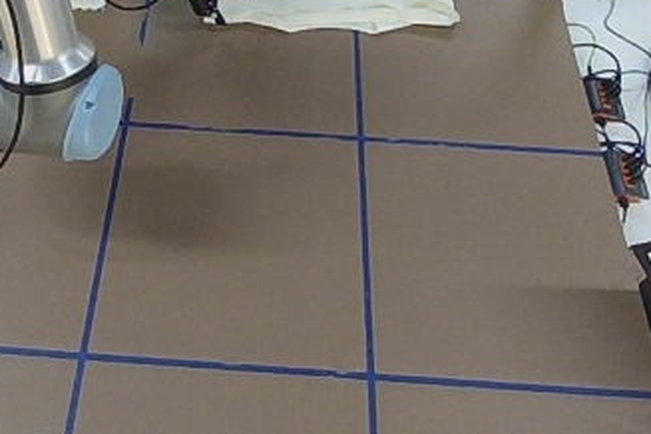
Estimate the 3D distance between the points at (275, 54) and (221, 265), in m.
0.437
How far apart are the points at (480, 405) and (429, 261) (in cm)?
21.5
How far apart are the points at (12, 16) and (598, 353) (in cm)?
89.4
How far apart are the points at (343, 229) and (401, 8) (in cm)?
48.9
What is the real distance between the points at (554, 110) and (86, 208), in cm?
81.0
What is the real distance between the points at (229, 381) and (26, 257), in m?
0.355
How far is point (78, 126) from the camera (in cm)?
83.5
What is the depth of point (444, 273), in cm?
109.3
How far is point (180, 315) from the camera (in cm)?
105.6
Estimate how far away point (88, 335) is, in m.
1.036
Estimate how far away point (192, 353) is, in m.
1.024
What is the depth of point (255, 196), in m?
1.168
